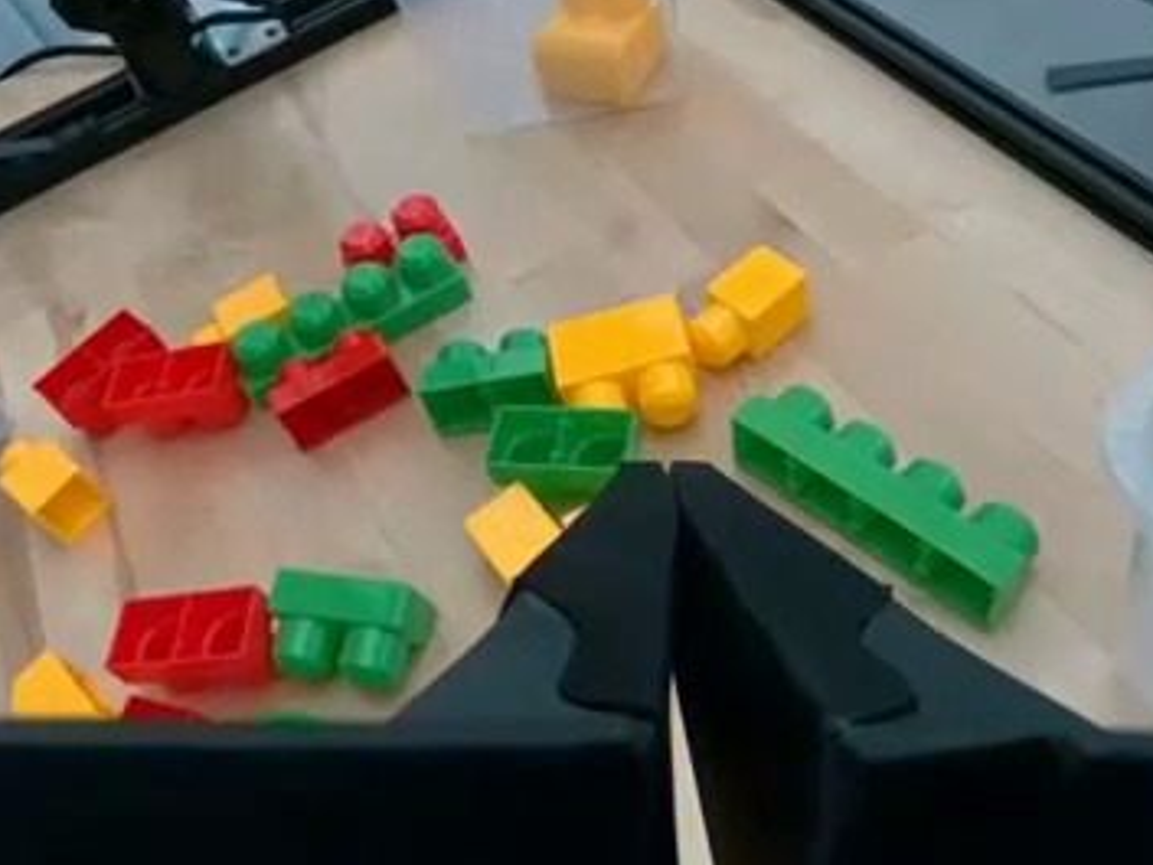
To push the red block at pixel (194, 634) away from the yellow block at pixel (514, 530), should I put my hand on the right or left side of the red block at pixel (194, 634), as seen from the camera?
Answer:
Right.
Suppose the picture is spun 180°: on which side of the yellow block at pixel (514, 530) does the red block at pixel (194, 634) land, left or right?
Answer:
Right.
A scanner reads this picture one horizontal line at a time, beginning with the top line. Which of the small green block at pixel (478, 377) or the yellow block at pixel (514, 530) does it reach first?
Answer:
The small green block.
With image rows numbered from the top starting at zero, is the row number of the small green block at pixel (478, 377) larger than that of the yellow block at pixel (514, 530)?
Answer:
No.
